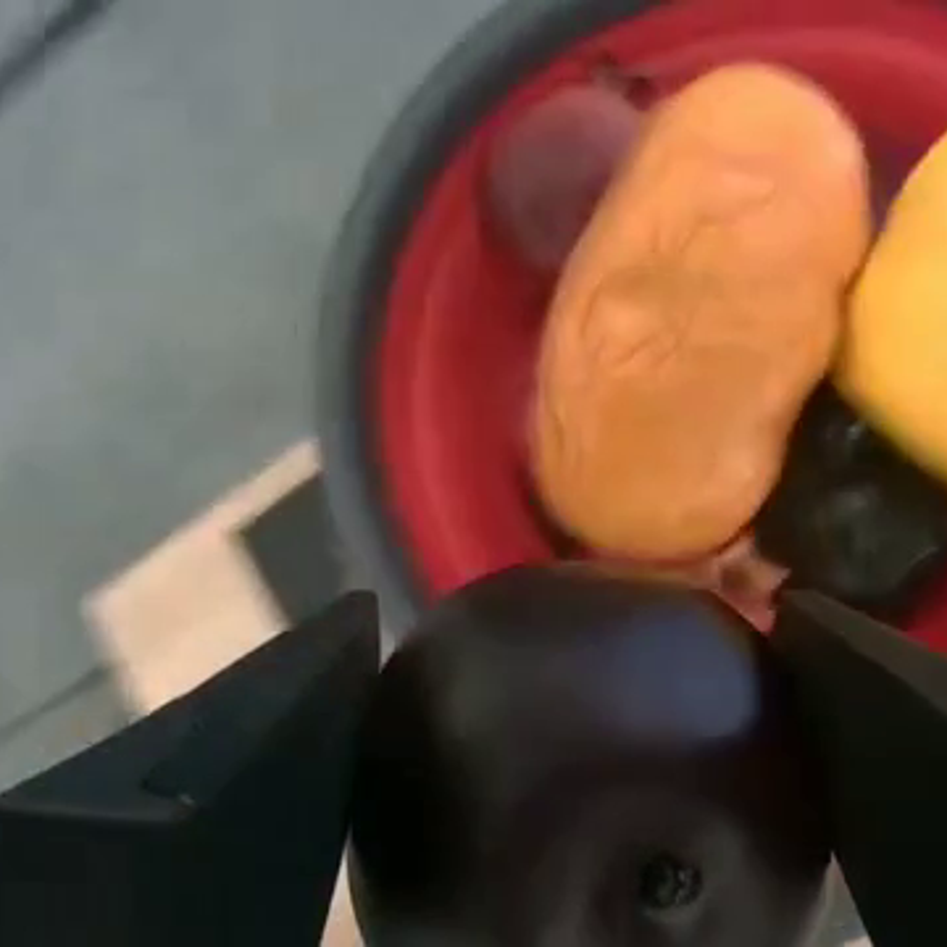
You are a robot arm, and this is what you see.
<question>If the lens is focused on the dark round fruit at [585, 764], should I tell the photographer to turn the focus farther or nearer to sharpen the orange fruit at [701, 301]?</question>
<answer>farther</answer>
<question>If the orange fruit at [701, 301] were pushed to the left in the image, would it end up nearer the photo's centre?</question>
<answer>yes</answer>
<question>Which way should the gripper drift, right or left, to bump into the orange fruit at [701, 301]?</question>
<answer>right</answer>
<question>Using a heat-style depth colormap where near is light and far is dark, would the dark round fruit at [585, 764] or the orange fruit at [701, 301] be the lighter patch? Answer the dark round fruit at [585, 764] or the orange fruit at [701, 301].</question>
<answer>the dark round fruit</answer>
